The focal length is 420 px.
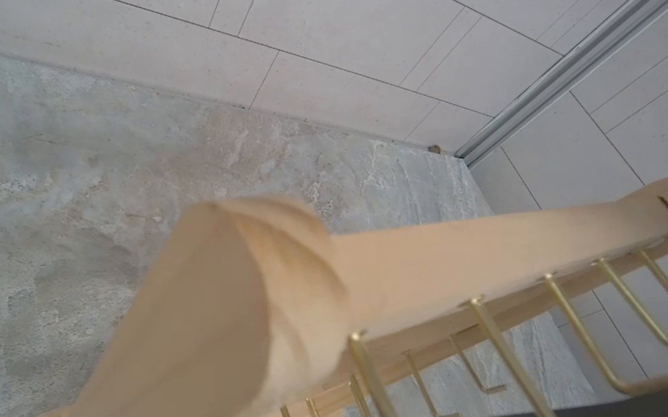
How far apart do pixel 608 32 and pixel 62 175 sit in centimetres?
73.5

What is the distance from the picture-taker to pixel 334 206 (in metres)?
0.519

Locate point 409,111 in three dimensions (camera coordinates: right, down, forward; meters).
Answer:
(0.107, -0.138, 0.692)

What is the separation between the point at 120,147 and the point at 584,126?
66.5cm

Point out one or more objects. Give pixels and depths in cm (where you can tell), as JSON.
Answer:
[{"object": "top bar", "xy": [503, 249], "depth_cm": 10.6}, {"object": "long brass hook", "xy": [380, 395]}]

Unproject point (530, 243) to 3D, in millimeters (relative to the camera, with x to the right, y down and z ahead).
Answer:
(47, 9, 116)

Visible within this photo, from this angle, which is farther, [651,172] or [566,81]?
[566,81]

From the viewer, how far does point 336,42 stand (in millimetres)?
534

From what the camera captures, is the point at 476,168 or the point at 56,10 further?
the point at 476,168

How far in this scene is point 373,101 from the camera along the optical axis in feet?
2.115

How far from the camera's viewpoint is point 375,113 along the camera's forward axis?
66.5 centimetres

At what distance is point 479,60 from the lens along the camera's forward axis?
25.92 inches

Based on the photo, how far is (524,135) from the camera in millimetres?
781

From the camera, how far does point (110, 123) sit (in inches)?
15.01

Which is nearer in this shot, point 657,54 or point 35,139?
point 35,139

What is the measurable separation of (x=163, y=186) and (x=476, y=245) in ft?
1.131

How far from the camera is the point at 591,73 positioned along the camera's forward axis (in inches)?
28.26
